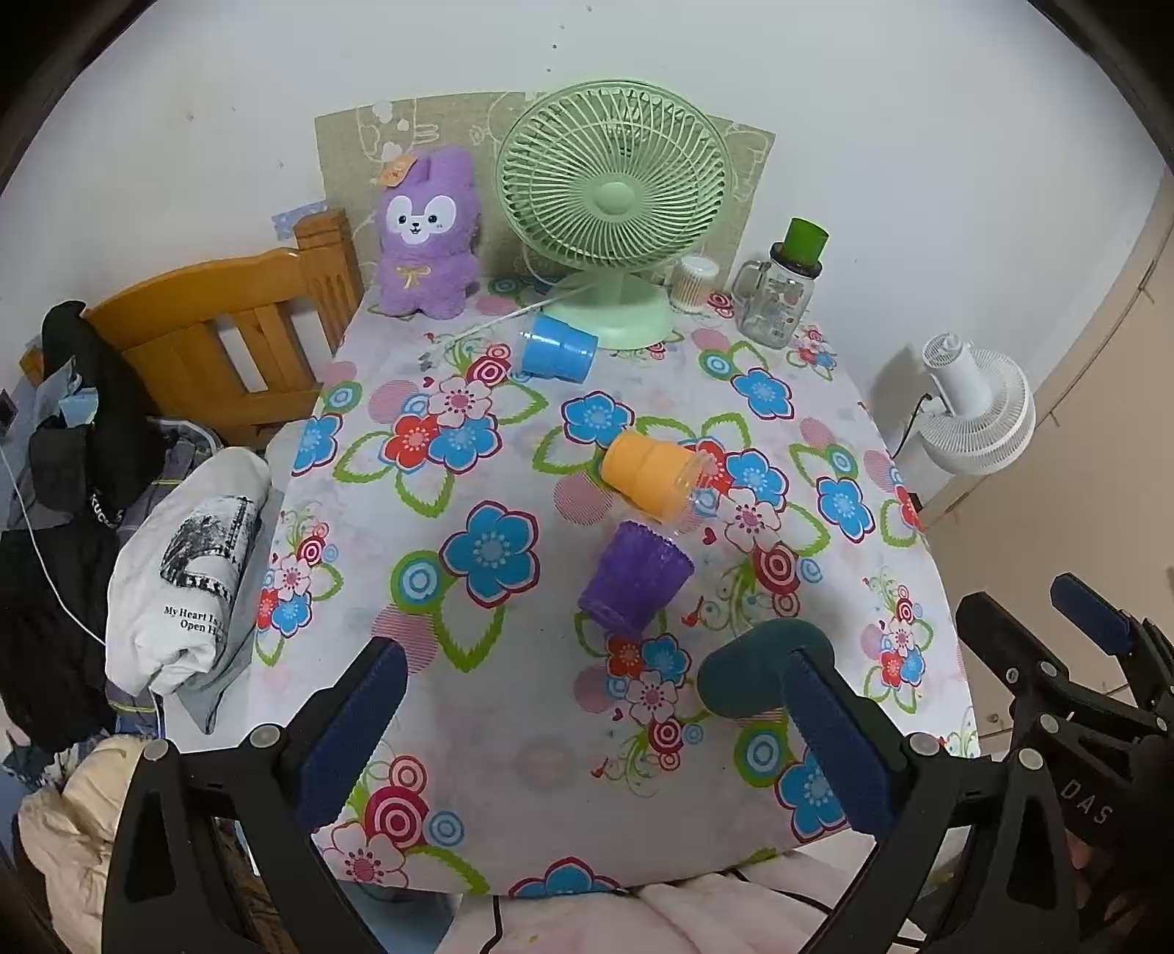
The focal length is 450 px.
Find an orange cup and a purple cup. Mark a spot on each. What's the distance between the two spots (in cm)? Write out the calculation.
Orange cup: at (658, 475), depth ~ 37.3 cm
Purple cup: at (642, 571), depth ~ 31.8 cm
Gap across the image ~ 7.6 cm
Depth gap = 37.3 - 31.8 = 5.5 cm
Total distance = sqrt(gap across the image**2 + depth gap**2) = sqrt(7.6**2 + 5.5**2) = 9.4 cm
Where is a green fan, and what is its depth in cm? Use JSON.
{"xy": [613, 173], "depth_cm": 30.6}
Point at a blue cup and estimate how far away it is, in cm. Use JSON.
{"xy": [556, 349], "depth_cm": 44.9}
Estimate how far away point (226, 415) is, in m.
0.67
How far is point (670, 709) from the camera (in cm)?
32.6
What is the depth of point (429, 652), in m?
0.33
